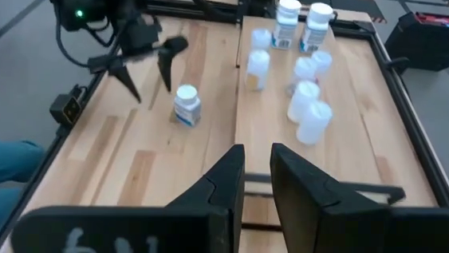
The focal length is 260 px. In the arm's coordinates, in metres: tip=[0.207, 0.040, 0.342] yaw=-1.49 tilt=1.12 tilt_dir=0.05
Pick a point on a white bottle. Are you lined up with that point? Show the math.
White bottle: pixel (289, 5)
Where the gripper would land if it went straight down: below the picture
Error right in the picture ≈ 0.089 m
Error up in the picture ≈ 0.386 m
Picture right, in the arm's axes = (cos(yaw), sin(yaw)) = (cos(-1.49), sin(-1.49)) = (0.081, -0.997)
Picture up, in the arm's axes = (-sin(yaw), cos(yaw)) = (0.997, 0.081)
Move = error right × picture right + error up × picture up = 0.089 × (0.081, -0.997) + 0.386 × (0.997, 0.081) = (0.392, -0.057) m
Target = tip + move = (0.207, 0.040) + (0.392, -0.057) = (0.599, -0.017) m
Distance to move = √(0.392² + (-0.057)²) = 0.396 m
Lined up (within 0.02 m)? 0.396 ≥ 0.02, so no
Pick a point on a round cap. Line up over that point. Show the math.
Round cap: pixel (321, 10)
Where the gripper would land if it went straight down: below the picture
Error right in the picture ≈ 0.144 m
Error up in the picture ≈ 0.375 m
Picture right, in the arm's axes = (cos(yaw), sin(yaw)) = (cos(-1.49), sin(-1.49)) = (0.081, -0.997)
Picture up, in the arm's axes = (-sin(yaw), cos(yaw)) = (0.997, 0.081)
Move = error right × picture right + error up × picture up = 0.144 × (0.081, -0.997) + 0.375 × (0.997, 0.081) = (0.386, -0.113) m
Target = tip + move = (0.207, 0.040) + (0.386, -0.113) = (0.593, -0.073) m
Distance to move = √(0.386² + (-0.113)²) = 0.402 m
Lined up before the move (within 0.02 m)? 0.402 ≥ 0.02, so no
